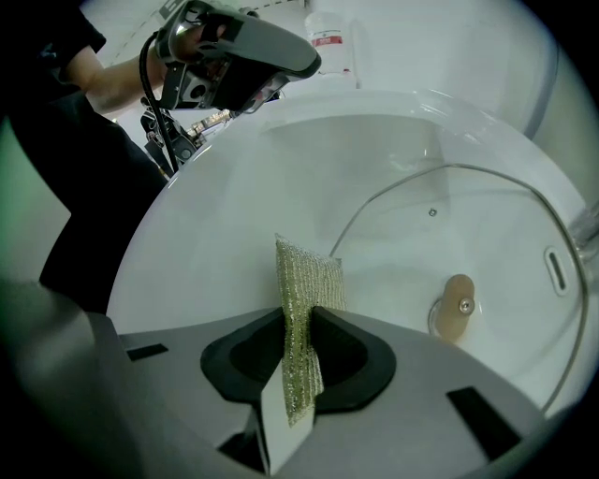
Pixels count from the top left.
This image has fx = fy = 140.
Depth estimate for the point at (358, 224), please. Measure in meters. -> 0.212 meters
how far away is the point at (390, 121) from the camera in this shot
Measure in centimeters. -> 18.0 centimeters
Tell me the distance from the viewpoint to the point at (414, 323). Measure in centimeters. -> 13.5 centimeters
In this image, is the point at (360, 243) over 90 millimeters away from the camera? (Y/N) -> Y
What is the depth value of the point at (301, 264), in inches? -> 4.6 inches
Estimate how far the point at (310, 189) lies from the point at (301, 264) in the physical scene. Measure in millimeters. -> 156 millimeters
